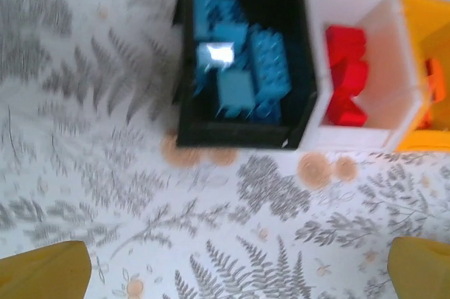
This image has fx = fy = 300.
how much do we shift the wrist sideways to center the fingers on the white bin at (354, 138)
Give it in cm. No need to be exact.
Lining my fingers up with the white bin at (354, 138) takes a sideways move of 12 cm right.
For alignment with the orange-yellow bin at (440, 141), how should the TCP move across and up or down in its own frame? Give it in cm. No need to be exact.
In the gripper's frame, pointing the fingers straight at the orange-yellow bin at (440, 141) calls for a shift of 24 cm right and 8 cm down.
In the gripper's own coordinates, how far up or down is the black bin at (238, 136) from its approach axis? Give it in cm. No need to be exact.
The TCP, moving up or down in the gripper frame to center on the black bin at (238, 136), needs to go 4 cm down.
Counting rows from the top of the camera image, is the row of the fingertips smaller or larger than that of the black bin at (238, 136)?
The row number is larger for the fingertips.
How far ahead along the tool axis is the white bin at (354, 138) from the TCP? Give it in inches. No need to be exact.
The white bin at (354, 138) lies ahead of the gripper tips, along the gripper axis, by 8 in.
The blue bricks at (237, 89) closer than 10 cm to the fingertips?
No
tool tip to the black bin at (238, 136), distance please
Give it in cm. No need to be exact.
Right now, the black bin at (238, 136) is 19 cm from the gripper tips.
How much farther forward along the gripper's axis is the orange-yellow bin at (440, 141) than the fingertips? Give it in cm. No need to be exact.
Counting only the direction the gripper points, the orange-yellow bin at (440, 141) is ahead of the jaw tips by 25 cm.
